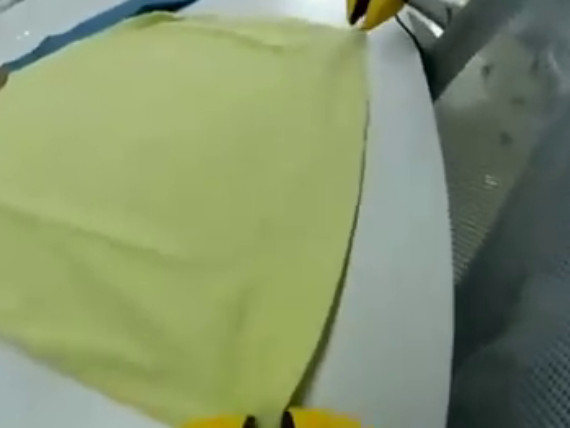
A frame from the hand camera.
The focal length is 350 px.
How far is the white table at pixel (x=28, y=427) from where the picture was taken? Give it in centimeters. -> Roughly 10.2 centimeters.
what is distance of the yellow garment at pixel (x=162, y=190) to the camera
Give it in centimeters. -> Roughly 18.3 centimeters.
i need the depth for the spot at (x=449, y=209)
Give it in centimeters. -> Roughly 19.4 centimeters.
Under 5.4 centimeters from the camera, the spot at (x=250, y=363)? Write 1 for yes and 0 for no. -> 0
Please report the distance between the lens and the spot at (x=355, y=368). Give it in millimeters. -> Roughly 133 millimeters.
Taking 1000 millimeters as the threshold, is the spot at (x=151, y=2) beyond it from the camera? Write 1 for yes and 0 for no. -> 0
